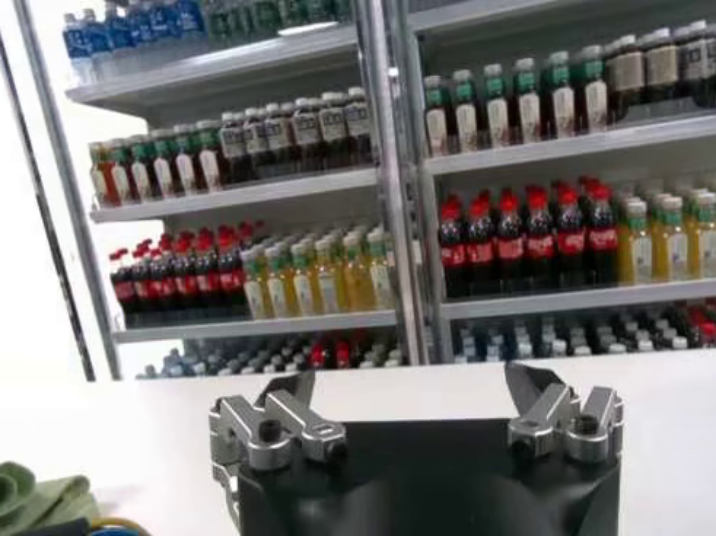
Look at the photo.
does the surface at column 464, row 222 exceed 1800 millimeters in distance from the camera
nope
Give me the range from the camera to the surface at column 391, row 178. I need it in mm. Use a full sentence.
The camera depth at the surface at column 391, row 178 is 1069 millimeters.
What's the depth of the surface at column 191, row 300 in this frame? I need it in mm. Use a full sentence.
The camera depth at the surface at column 191, row 300 is 1426 millimeters.
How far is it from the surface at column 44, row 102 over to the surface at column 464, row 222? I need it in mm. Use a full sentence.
In the real scene, the surface at column 44, row 102 and the surface at column 464, row 222 are separated by 1948 millimeters, point to point.
